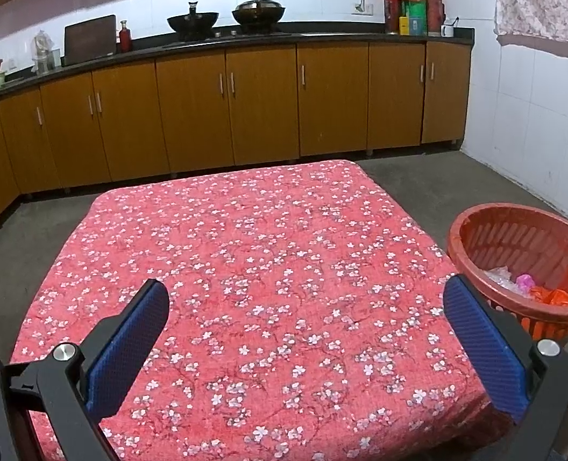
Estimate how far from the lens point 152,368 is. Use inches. 10.8 inches
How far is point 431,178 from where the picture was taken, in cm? 169.8 centimetres
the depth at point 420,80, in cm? 169.6 centimetres
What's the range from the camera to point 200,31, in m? 1.593 metres
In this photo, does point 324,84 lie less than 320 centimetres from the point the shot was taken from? Yes
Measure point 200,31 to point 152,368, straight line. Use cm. 184.4 centimetres
